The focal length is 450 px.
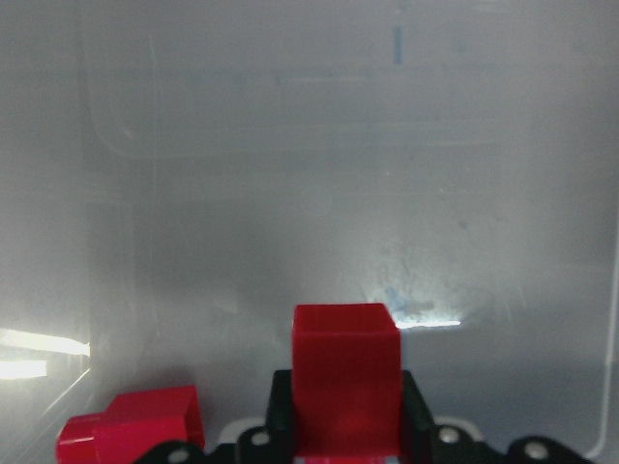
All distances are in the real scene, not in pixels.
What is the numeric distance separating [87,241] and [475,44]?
202mm

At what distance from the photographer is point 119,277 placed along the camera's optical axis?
207 millimetres

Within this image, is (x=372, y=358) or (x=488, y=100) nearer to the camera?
(x=372, y=358)

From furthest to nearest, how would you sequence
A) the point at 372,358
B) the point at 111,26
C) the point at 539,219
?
the point at 539,219
the point at 111,26
the point at 372,358

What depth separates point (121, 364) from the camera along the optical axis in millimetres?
210

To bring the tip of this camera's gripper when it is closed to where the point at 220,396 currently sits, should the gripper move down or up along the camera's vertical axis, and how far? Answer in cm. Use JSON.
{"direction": "down", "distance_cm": 2.1}

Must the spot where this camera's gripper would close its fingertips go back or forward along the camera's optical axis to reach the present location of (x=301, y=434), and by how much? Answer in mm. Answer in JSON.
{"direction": "back", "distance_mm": 29}

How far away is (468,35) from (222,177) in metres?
0.133

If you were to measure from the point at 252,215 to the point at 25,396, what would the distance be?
13.6 centimetres

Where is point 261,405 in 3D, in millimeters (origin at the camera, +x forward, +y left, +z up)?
(217, 25, -84)

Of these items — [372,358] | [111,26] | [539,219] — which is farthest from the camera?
[539,219]

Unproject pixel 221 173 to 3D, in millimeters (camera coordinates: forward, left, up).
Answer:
(207, 42, 27)

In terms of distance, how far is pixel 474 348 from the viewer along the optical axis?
0.733 ft

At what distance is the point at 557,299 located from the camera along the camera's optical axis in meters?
0.224

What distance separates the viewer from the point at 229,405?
216mm

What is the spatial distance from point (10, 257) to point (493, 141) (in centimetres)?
23.1

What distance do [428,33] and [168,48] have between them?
0.119 meters

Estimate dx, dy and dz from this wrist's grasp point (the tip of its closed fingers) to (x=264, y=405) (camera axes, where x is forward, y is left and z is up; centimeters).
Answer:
(5.7, 3.6, -2.6)

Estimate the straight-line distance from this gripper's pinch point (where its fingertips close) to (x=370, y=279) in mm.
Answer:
68

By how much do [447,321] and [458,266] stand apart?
2.8cm

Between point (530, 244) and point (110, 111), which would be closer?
point (110, 111)

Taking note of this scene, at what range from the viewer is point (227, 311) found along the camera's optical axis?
0.695ft

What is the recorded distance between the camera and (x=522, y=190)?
218 millimetres

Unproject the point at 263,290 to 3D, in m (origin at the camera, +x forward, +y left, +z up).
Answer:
(0.213, 0.024, -0.028)

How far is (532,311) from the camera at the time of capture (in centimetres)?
22.4

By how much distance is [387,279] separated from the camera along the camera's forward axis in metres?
0.217
